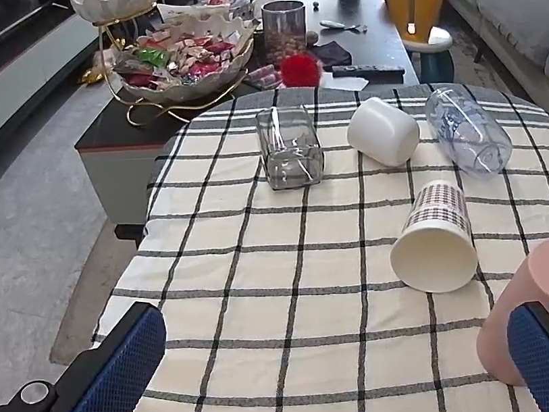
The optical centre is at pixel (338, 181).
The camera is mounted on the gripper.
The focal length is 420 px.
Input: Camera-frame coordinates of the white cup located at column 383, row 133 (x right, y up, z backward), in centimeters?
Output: 5.3, 6.2, -46.5
